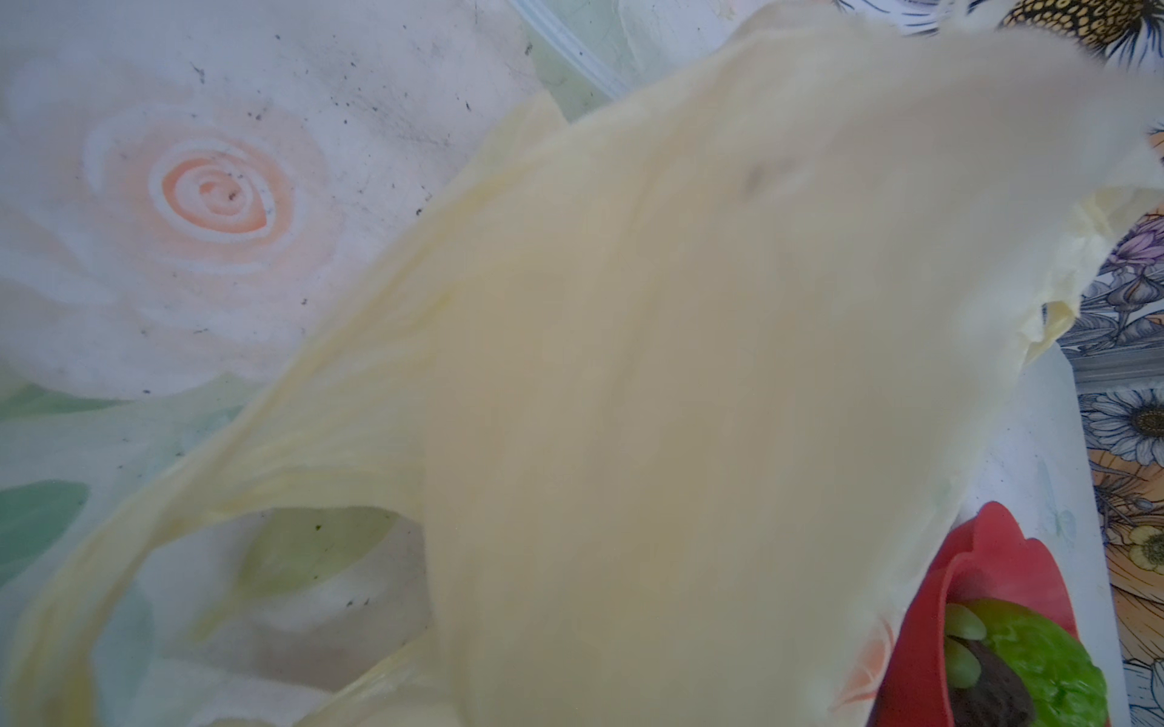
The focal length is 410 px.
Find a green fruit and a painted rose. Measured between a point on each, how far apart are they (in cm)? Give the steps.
Green fruit: pixel (1044, 655), depth ≈ 23.7 cm
Painted rose: pixel (179, 258), depth ≈ 12.1 cm
Difference across the image ≈ 43.5 cm
Depth difference = 23.7 - 12.1 = 11.6 cm
Distance = √(difference across the image² + depth difference²) = √(43.5² + 11.6²) = 45.0 cm
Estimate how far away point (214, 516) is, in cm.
11.3
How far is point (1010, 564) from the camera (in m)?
0.278
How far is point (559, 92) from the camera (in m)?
0.208
